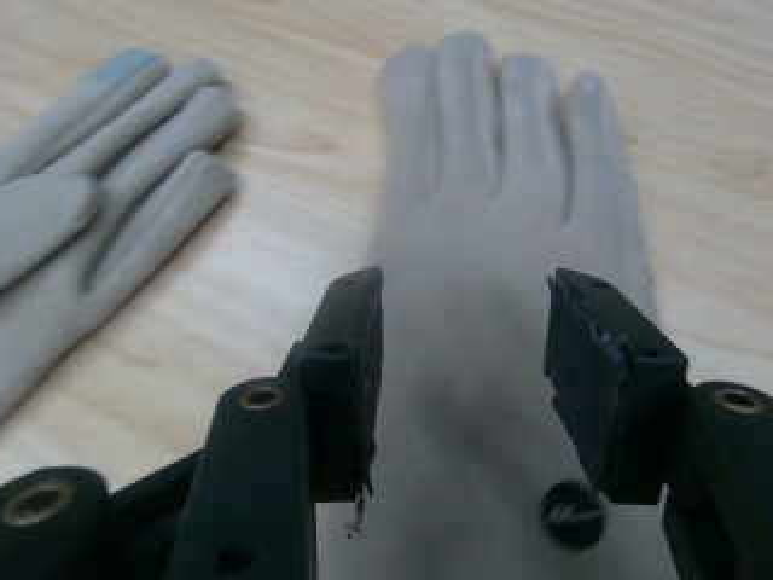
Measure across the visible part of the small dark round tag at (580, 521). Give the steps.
True size ≈ 1.2 cm
Opposite edges: (550, 491), (597, 539)
Size in the image = √((597 - 550)² + (539 - 491)²) = 67 px
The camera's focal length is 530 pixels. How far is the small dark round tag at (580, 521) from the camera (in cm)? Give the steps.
Distance from the camera = focal length · true size / size in the image = 530 · 1.2 / 67 = 9.5 cm
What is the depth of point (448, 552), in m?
0.10
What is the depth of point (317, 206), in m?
0.18
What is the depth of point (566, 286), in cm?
8.9
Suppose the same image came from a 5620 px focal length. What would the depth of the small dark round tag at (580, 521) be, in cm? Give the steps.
Distance from the camera = focal length · true size / size in the image = 5620 · 1.2 / 67 = 100.7 cm
